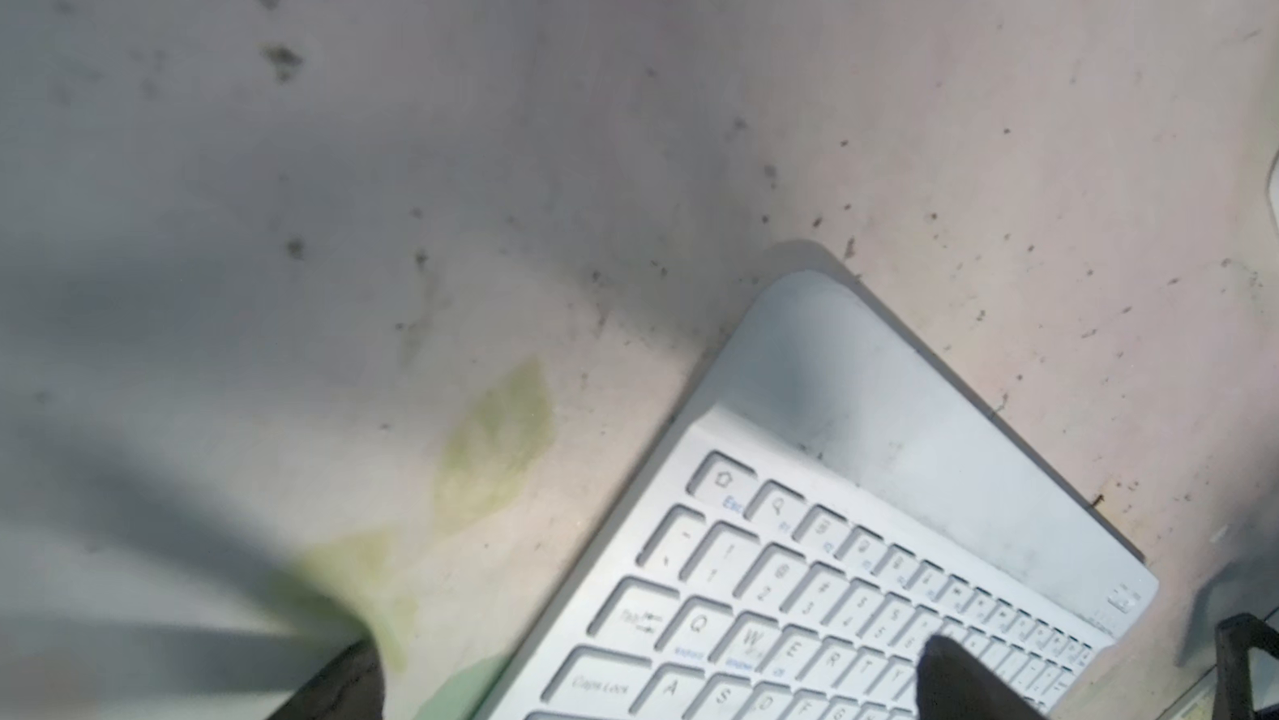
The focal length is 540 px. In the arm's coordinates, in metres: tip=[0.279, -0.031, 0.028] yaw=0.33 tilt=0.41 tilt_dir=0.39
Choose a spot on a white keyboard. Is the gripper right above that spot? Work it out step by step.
White keyboard: at (718, 656)
Where the gripper would land: (620, 575)
Offset right in the picture ≈ 0.024 m
Offset up in the picture ≈ -0.037 m
Picture right, in the arm's axes = (cos(yaw), sin(yaw)) = (cos(0.33), sin(0.33)) = (0.946, 0.324)
Picture up, in the arm's axes = (-sin(yaw), cos(yaw)) = (-0.324, 0.946)
Move = offset right × picture right + offset up × picture up = 0.024 × (0.946, 0.324) + (-0.037) × (-0.324, 0.946) = (0.035, -0.027) m
Goal = tip + move = (0.279, -0.031) + (0.035, -0.027) = (0.314, -0.058) m
Distance to move = √(0.035² + (-0.027)²) = 0.044 m
Lined up (within 0.02 m)? 0.044 ≥ 0.02, so no
